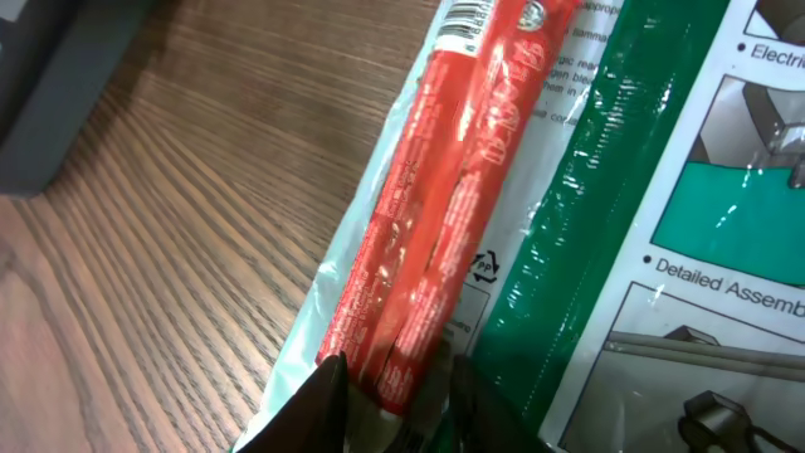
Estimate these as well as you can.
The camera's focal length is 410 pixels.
In the end effector's frame, what is the left/right and up/down move toward the barcode at (468,20) (cm)? Answer in a sentence. That's 1.7 cm to the right and 7.5 cm up.
